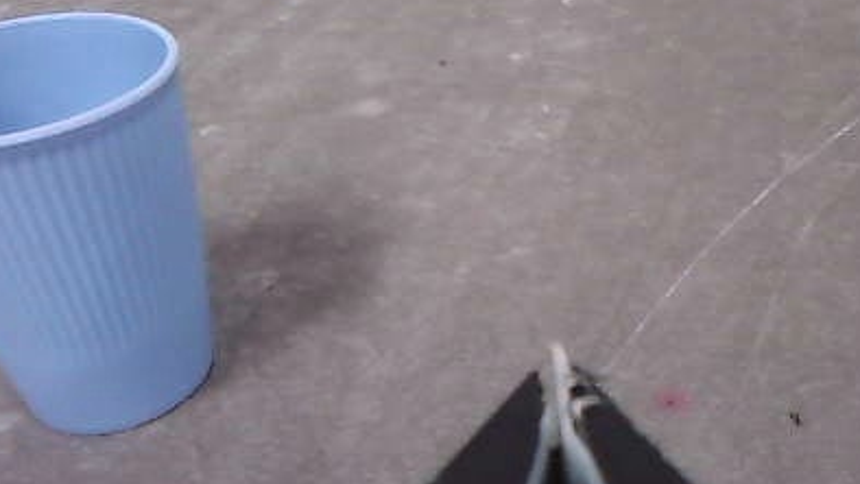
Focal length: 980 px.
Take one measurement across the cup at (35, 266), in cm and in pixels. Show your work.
Physical size ≈ 12.0 cm
Endpoints: (2, 20), (58, 430)
Size in pixels = √((58 − 2)² + (430 − 20)²) = 414 px
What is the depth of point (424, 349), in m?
0.319
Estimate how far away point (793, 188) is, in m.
0.391
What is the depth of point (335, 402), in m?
0.299
